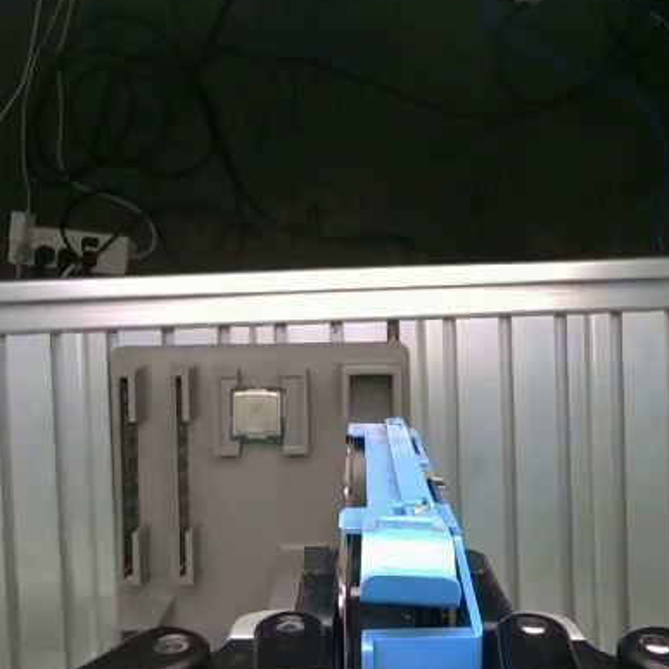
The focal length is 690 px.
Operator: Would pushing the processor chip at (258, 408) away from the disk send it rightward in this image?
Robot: no
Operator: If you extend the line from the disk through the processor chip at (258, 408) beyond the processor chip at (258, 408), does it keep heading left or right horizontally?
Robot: left
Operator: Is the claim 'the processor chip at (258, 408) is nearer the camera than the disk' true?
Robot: no
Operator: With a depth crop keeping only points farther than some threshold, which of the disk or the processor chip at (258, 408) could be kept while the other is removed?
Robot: the processor chip
